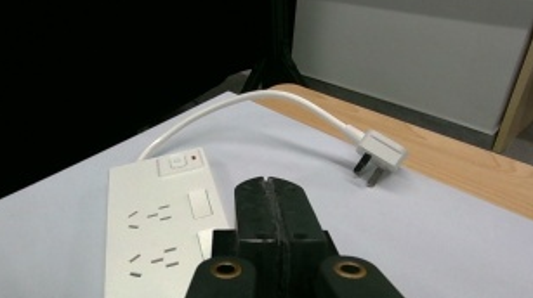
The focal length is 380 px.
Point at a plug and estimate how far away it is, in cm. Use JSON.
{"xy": [384, 153], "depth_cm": 28.8}
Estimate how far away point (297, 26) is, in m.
1.498
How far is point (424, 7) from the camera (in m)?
1.162
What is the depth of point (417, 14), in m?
1.183
